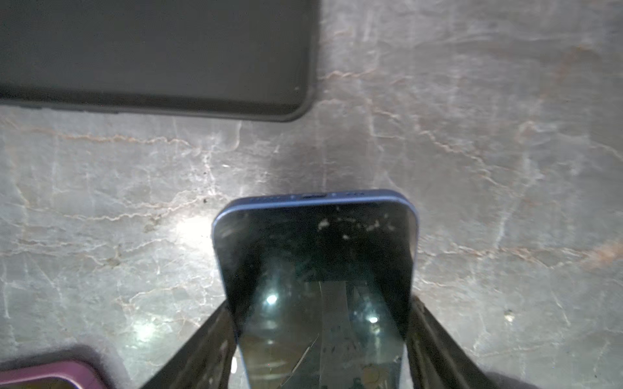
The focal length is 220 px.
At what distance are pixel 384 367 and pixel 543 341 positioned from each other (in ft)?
0.37

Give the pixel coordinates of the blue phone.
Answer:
(313, 242)

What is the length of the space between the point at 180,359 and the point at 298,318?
0.127 ft

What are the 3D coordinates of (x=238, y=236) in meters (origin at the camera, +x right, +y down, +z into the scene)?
(-0.027, 0.016, 0.073)

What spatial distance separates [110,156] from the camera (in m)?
0.10

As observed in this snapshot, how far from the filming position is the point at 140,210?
10.6 cm

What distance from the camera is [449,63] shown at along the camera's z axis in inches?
3.67

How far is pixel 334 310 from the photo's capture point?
8.4 centimetres

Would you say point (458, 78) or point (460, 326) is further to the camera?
point (460, 326)

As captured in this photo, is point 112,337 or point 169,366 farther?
point 112,337

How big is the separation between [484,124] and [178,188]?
14.4 cm

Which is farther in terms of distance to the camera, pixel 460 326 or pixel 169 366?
pixel 460 326

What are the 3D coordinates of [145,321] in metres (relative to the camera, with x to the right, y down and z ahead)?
(-0.096, 0.070, 0.121)

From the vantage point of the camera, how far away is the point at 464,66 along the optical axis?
9.4 centimetres

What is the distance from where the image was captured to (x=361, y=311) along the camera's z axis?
0.09m

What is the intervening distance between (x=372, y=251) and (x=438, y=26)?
0.09 metres

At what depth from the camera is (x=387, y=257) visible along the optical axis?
0.08 metres

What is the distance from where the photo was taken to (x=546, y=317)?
127 millimetres
